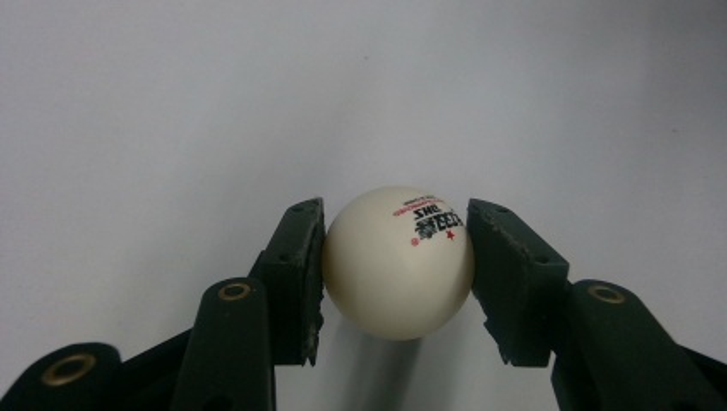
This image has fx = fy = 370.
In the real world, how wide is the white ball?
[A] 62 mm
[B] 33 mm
[B] 33 mm

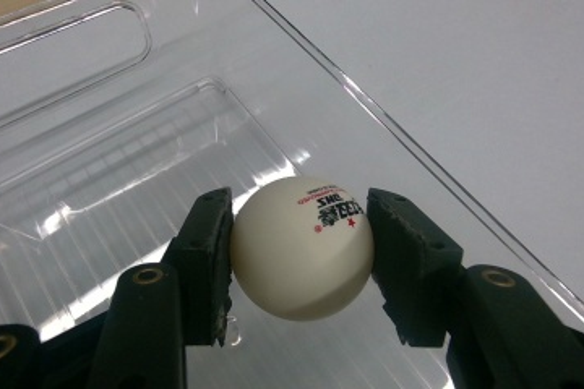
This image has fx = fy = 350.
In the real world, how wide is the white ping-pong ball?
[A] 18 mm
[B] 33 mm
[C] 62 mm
[B] 33 mm

